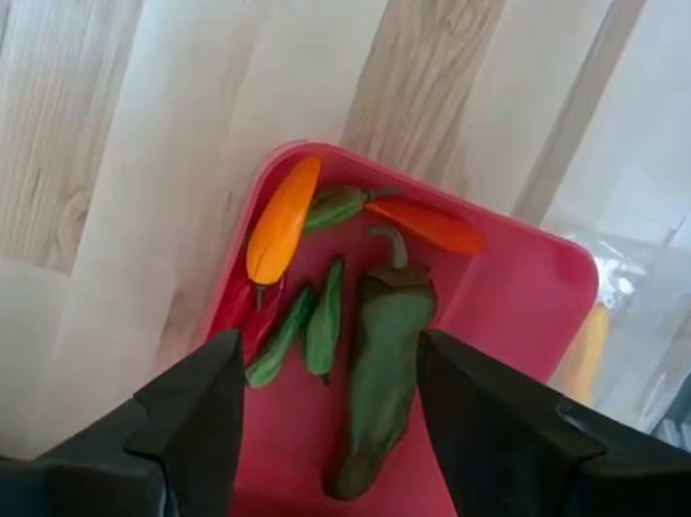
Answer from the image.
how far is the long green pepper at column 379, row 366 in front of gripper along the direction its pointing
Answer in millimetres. 96 mm.
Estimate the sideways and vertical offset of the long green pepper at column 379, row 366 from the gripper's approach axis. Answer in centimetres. Right 3 cm, down 6 cm.
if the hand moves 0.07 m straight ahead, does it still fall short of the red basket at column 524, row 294 Yep.
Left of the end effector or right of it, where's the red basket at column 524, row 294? Right.
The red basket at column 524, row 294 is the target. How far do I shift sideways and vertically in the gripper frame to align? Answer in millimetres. Right 86 mm, down 28 mm.
